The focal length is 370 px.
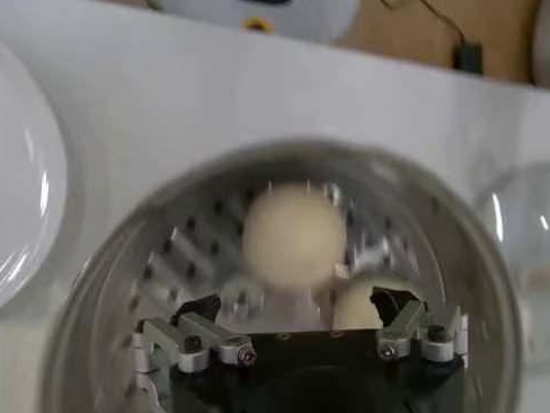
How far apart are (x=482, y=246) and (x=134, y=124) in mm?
341

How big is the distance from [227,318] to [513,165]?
438 mm

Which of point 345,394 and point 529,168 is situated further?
point 529,168

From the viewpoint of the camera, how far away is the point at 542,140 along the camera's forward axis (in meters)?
0.498

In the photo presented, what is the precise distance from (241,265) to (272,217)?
0.048m

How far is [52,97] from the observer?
0.373 metres

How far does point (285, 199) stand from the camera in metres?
0.258

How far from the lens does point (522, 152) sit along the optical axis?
494 millimetres

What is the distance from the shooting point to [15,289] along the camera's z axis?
1.193 feet

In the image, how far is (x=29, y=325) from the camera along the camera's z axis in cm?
21.1

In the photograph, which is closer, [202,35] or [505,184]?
[202,35]

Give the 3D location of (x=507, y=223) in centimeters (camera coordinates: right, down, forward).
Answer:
(30.8, 2.3, 48.4)

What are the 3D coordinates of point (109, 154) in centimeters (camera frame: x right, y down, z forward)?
(-17.3, -5.5, 39.0)

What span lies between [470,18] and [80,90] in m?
1.336

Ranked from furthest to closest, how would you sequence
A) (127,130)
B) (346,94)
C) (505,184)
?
1. (505,184)
2. (346,94)
3. (127,130)

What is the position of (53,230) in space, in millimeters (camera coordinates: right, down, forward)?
(-217, 24, 363)

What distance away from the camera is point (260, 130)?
0.421 metres

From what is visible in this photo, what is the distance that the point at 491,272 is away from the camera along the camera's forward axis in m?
0.248

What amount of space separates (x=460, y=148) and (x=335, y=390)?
17.07 inches

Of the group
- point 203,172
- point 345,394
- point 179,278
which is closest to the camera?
point 345,394

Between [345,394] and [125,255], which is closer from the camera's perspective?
[345,394]

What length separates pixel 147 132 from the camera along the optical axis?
15.58 inches

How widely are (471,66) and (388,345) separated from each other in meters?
1.359
